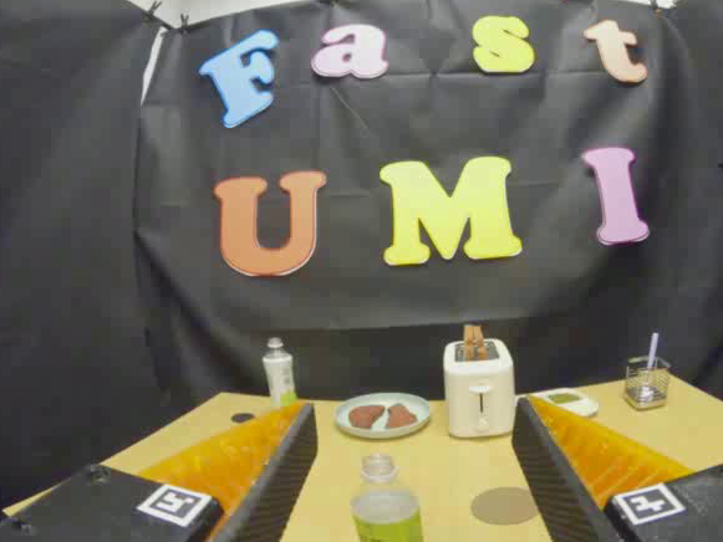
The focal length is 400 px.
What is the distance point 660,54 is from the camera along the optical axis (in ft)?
2.835

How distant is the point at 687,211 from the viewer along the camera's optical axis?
872mm

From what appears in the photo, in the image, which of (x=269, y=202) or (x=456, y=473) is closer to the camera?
(x=456, y=473)

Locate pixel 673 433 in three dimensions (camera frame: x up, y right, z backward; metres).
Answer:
(-0.352, 0.533, -0.490)

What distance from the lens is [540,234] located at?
0.942 metres

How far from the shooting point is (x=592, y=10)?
0.928 metres

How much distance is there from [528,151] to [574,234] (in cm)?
28.7

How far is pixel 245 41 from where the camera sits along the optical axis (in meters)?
1.066

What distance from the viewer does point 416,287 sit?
3.208ft

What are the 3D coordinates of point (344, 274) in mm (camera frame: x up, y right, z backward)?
(-9, -44, -1002)

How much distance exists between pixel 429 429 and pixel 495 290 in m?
0.425

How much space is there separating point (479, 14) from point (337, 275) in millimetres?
1043

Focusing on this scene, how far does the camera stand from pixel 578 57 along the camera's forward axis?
937 mm

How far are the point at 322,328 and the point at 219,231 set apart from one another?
413 mm

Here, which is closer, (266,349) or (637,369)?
(637,369)

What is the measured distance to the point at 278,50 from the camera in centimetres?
105.8

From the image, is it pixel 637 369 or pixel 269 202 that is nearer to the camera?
pixel 637 369

